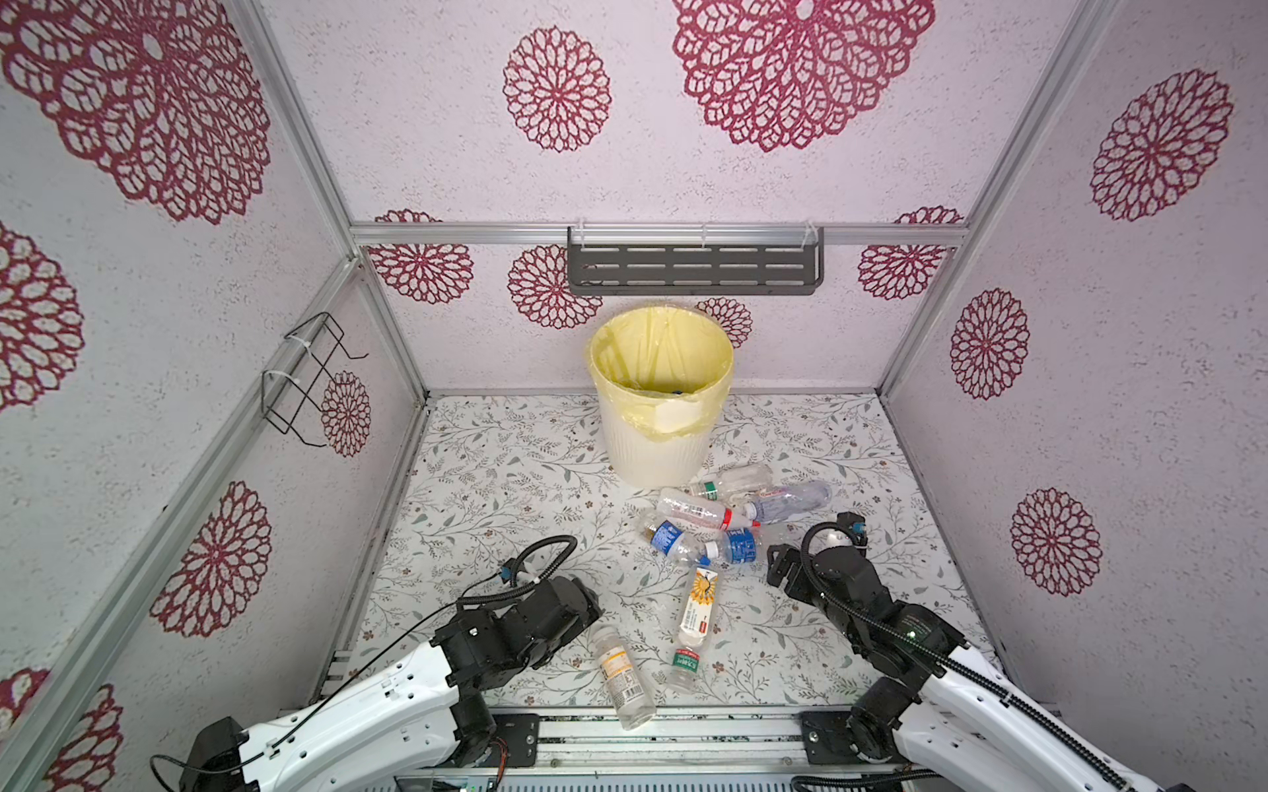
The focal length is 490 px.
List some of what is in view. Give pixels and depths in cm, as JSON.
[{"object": "clear green-cap bottle", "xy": [760, 476], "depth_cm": 106.5}, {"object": "yellow plastic bin liner", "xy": [663, 371], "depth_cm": 107.9}, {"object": "white red-cap bottle", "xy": [698, 507], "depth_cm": 95.8}]
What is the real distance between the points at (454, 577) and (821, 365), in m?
0.980
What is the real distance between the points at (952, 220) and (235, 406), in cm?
126.4
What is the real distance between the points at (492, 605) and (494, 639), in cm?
5.6
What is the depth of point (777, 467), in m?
1.094
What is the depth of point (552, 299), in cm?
107.9
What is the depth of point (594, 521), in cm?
100.5
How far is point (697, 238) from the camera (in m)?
0.945
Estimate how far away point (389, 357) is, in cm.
114.3
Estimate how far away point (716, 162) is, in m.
0.864
